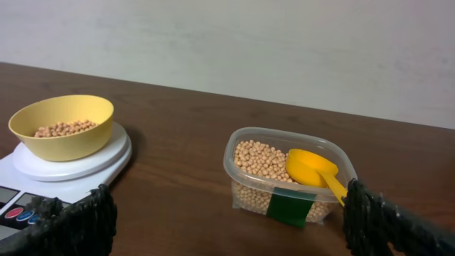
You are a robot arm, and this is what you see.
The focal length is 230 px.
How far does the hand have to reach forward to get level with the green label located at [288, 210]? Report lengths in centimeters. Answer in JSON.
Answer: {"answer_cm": 13.5}
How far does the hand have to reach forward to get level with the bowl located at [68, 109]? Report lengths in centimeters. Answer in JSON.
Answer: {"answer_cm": 25.2}
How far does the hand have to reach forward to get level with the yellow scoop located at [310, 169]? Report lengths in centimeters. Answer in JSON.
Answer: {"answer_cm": 15.5}
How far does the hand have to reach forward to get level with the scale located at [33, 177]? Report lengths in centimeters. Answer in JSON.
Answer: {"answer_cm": 15.7}
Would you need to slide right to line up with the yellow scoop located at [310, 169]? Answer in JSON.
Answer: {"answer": true}
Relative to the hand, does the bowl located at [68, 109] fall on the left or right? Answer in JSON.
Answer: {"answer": "left"}
